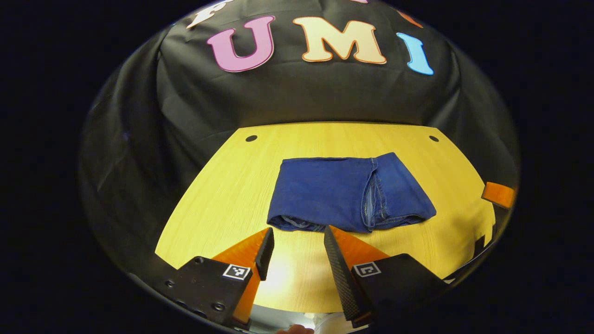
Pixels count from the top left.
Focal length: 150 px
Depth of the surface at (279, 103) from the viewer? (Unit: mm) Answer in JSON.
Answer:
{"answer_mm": 527}
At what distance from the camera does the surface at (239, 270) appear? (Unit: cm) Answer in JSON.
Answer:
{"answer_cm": 5.9}
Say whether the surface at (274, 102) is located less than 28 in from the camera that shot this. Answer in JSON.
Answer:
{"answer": true}
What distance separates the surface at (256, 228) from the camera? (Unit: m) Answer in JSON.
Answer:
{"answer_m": 0.281}
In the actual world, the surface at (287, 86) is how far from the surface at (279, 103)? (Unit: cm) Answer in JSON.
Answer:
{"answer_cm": 8.7}
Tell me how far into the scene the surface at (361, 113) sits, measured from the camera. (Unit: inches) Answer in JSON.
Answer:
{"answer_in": 20.5}
